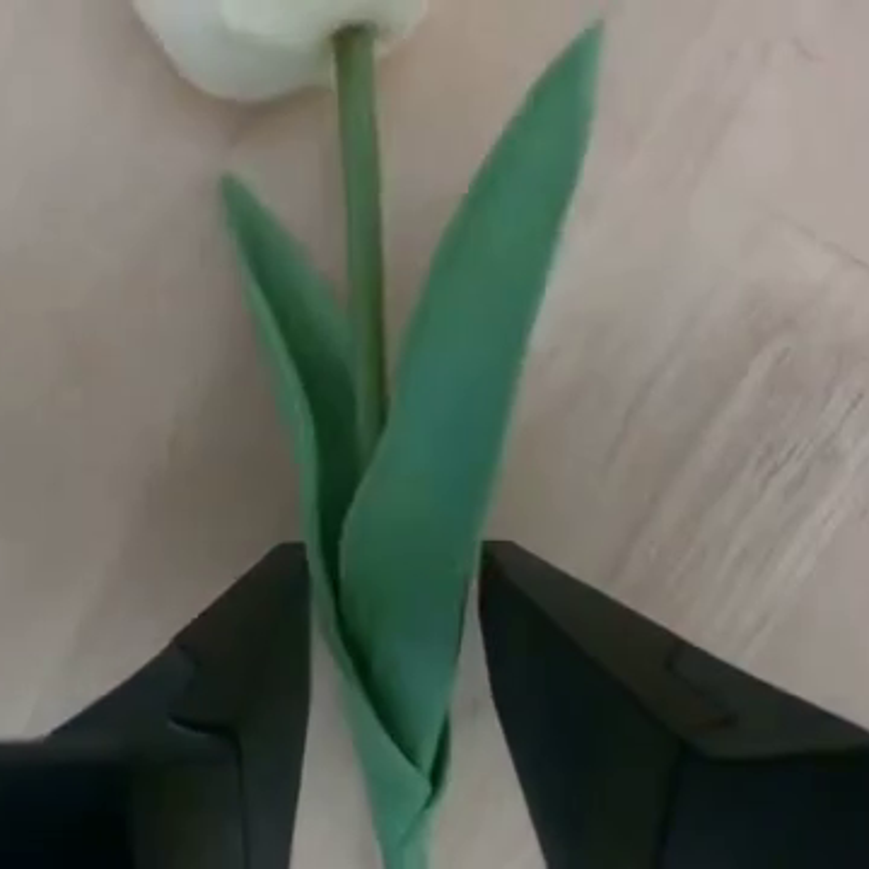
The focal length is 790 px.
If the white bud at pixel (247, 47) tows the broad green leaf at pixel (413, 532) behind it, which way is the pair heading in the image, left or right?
Left.
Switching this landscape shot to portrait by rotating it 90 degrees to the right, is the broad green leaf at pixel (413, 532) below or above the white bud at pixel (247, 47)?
Below.
